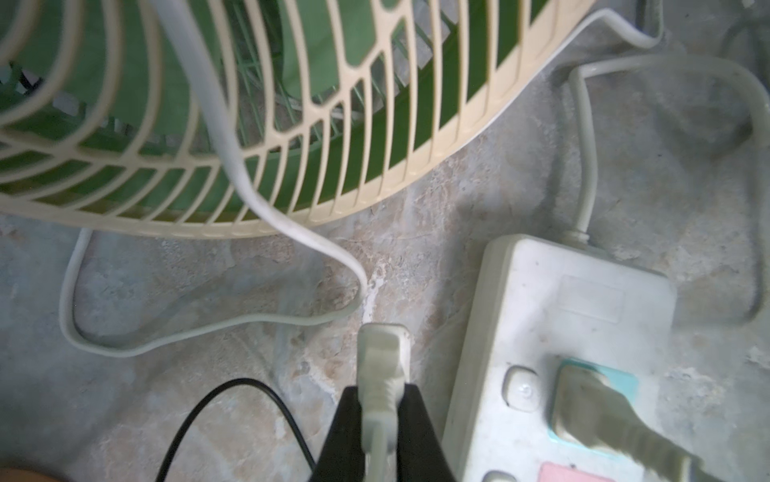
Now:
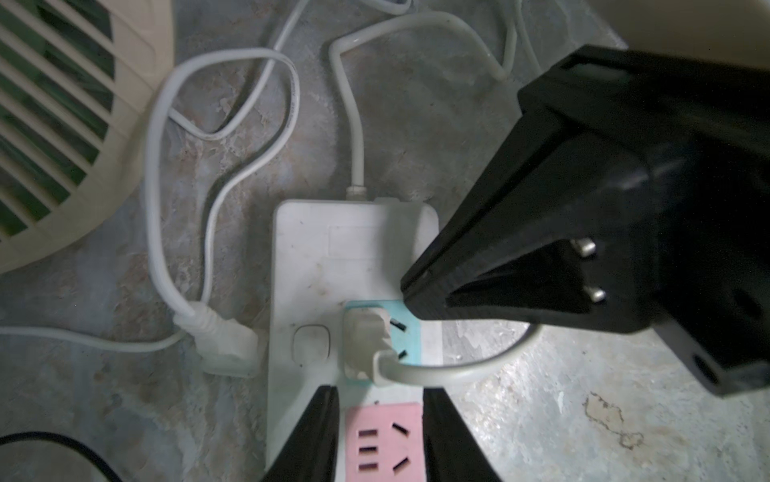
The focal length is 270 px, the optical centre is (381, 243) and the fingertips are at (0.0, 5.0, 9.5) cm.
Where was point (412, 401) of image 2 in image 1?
[610, 477]
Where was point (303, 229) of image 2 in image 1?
[537, 271]
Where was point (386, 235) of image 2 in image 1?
[621, 300]
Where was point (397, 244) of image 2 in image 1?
[630, 313]
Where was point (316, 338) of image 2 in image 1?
[531, 384]
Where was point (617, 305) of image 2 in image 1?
out of view
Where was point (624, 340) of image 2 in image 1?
out of view
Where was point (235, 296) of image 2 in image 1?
[421, 304]
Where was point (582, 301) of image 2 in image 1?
out of view
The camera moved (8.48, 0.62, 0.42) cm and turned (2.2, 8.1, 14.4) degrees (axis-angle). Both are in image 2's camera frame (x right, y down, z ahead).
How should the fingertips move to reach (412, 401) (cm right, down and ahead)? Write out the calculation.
Match in image 1: (610, 477)
Lens distortion: small
Without the rotation = (610, 477) rotated by (-2.2, -8.1, -14.4) degrees = (602, 412)
Shift in x = 602 - 412 = 190 px
Pixels from centre = 602 - 381 = 221 px
Depth = (focal length · move right - pixels from centre · move ahead) / shift = (270 · 8.48 - 221 · 0.42) / 190 = (2289.6 - 92.82) / 190 = 2196.78 / 190 = 11.6 cm
Right of the camera ≈ 1.4 cm
Down from the camera ≈ 6.3 cm
Offset = (right, down, depth) - fingertips = (1.4, 6.3, 11.6) - (0.0, 5.0, 9.5) = (1.4, 1.3, 2.1) cm
Would the fingertips close on that exact spot? no
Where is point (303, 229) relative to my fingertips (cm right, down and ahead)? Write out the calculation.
Match in image 1: (537, 271)
Lens distortion: small
Without the rotation = (537, 271) rotated by (-2.2, -8.1, -14.4) degrees = (493, 247)
Shift in x = 493 - 303 = 190 px
Pixels from centre = 493 - 381 = 112 px
Depth = (focal length · move right - pixels from centre · move ahead) / shift = (270 · 8.48 - 112 · 0.42) / 190 = (2289.6 - 47.04) / 190 = 2242.56 / 190 = 11.8 cm
Right of the camera = (x - centre x) · depth / focal length = (303 - 381) · 11.8 / 270 = -3.4 cm
Down from the camera = (y - centre y) · depth / focal length = (229 - 243) · 11.8 / 270 = -0.6 cm
Offset = (right, down, depth) - fingertips = (-3.4, -0.6, 11.8) - (0.0, 5.0, 9.5) = (-3.4, -5.6, 2.3) cm
Would the fingertips close on that exact spot? no
